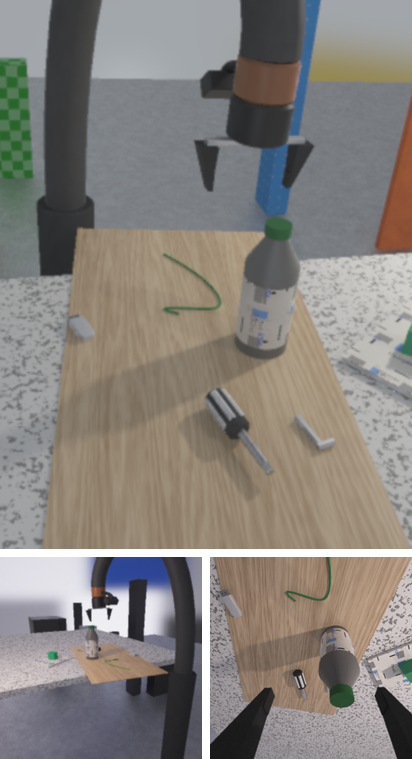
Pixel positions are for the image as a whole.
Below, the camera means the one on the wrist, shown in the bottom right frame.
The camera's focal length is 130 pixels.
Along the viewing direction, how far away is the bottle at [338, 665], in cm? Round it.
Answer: I'd say 17 cm.
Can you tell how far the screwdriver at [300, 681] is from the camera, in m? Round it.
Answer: About 0.34 m from the camera.
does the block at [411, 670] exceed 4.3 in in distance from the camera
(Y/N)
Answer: Y.
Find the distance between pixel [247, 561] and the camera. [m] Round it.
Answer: Looks like 0.22 m.
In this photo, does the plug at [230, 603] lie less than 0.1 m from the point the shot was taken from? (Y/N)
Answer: N.
